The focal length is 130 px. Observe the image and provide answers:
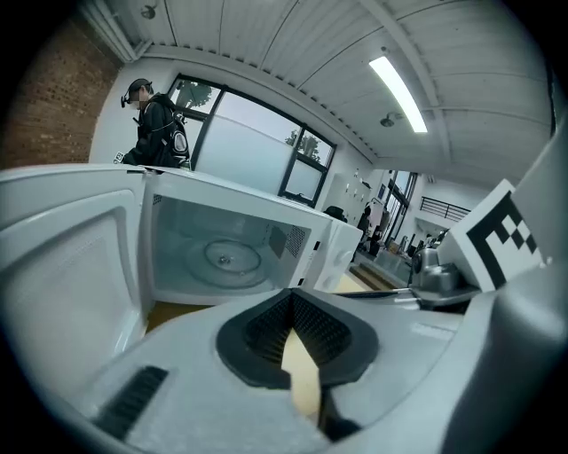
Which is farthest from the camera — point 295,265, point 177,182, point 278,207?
point 295,265

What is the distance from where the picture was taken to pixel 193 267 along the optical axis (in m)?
0.264

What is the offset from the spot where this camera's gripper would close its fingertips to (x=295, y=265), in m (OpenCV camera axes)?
(0.017, 0.037, 0.185)

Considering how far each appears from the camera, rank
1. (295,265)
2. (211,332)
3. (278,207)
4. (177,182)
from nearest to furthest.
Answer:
(211,332) < (177,182) < (278,207) < (295,265)

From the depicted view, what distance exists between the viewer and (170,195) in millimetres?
138

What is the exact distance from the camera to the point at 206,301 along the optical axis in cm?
21.5

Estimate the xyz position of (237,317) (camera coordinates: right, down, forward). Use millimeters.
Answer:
(-26, 51, 64)

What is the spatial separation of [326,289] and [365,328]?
29.0cm

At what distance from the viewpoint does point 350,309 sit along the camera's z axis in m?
0.071

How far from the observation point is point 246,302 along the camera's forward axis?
0.080 metres

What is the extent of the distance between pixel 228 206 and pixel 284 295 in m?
0.139

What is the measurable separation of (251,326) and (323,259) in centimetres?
24.4

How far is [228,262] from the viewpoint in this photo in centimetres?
32.6

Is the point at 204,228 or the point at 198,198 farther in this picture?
the point at 204,228

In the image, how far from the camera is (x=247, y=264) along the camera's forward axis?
1.134 feet

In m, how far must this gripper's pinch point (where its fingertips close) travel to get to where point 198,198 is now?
0.157

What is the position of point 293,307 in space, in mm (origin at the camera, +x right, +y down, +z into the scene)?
(7, 64, 96)

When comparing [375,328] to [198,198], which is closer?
[375,328]

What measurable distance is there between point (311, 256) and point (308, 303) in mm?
215

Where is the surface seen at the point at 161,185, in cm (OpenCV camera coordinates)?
(-15.5, -5.0, 13.0)

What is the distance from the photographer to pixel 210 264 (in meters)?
0.296

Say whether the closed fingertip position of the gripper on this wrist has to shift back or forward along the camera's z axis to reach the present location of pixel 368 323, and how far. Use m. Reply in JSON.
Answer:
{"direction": "back", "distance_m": 0.054}

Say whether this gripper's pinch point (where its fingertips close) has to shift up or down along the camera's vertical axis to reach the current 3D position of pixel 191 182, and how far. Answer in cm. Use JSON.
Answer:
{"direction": "up", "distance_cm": 10.9}

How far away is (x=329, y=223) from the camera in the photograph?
27.9 cm

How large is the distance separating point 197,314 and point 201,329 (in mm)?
15

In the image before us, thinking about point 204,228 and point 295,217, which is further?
point 204,228
